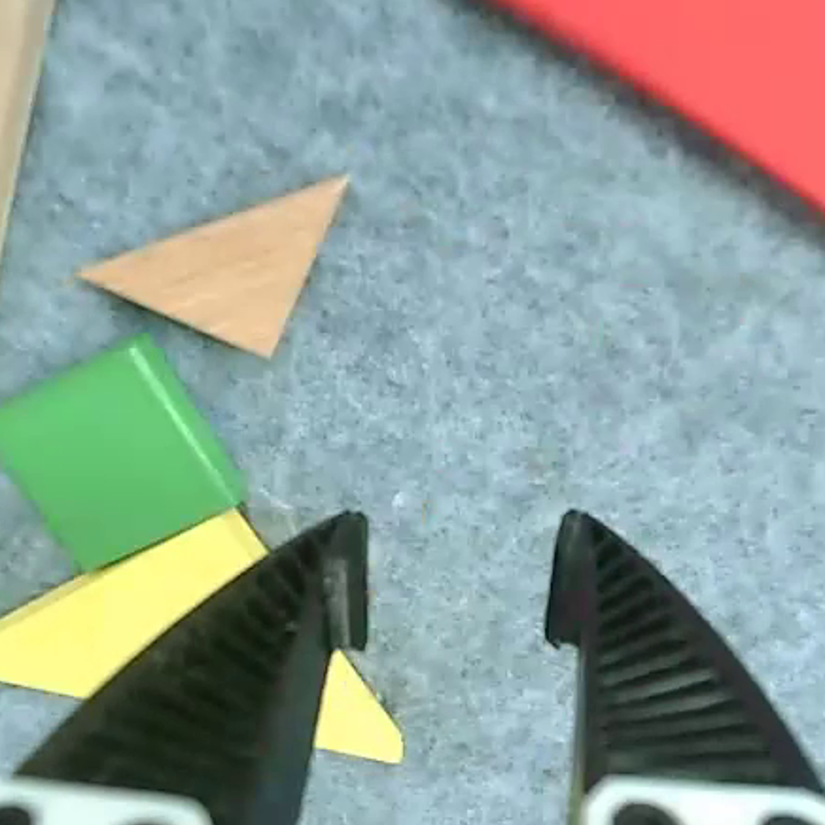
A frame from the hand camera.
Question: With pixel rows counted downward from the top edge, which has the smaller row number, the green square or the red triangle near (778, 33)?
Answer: the red triangle

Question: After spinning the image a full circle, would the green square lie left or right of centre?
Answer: left

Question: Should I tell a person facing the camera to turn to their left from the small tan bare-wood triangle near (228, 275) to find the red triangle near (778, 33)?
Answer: yes

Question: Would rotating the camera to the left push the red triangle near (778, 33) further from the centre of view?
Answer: yes

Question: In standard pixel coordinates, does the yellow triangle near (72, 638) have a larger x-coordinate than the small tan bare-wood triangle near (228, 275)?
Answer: no

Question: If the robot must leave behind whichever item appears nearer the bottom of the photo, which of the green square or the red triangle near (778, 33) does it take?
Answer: the red triangle

